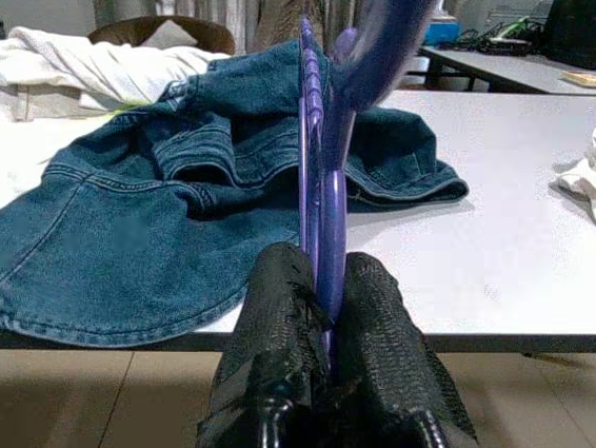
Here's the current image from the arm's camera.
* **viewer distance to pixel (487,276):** 30.8 centimetres
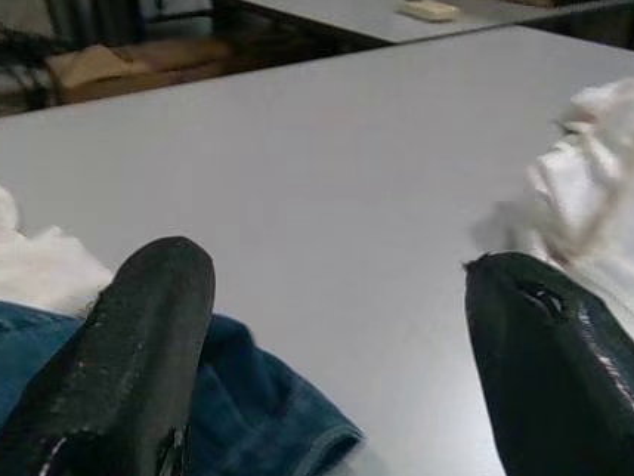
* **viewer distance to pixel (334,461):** 22.8 centimetres
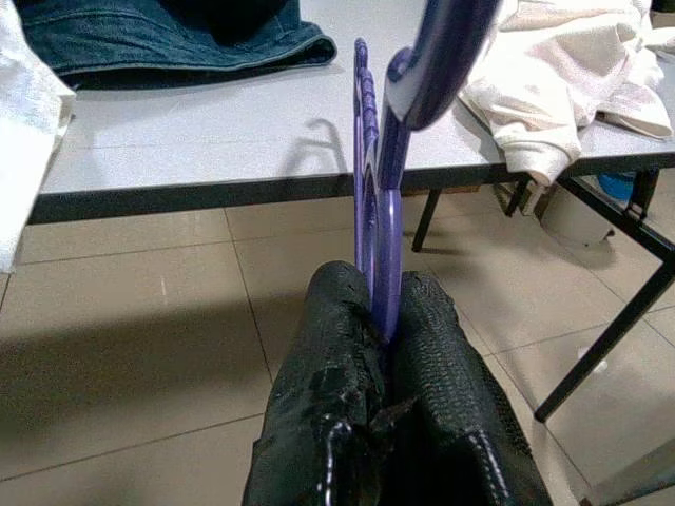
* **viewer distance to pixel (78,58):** 25.3 centimetres
